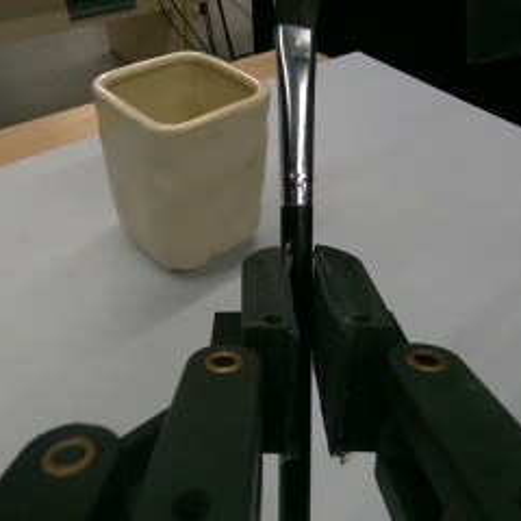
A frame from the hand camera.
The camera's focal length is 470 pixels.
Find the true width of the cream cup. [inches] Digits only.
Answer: 3.7
